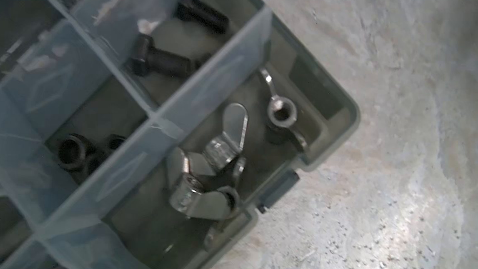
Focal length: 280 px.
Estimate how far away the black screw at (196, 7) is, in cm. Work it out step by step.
Actual span ≈ 3.2 cm
Edge pixels: (178, 1), (228, 18)
Span in pixels = √((228 - 178)² + (18 - 1)²) = 53 px
Distance = focal length × actual span / span in pixels = 280 × 3.2 / 53 = 16.9 cm
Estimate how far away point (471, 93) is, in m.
0.177
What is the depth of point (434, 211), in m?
0.175
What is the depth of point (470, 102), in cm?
17.6
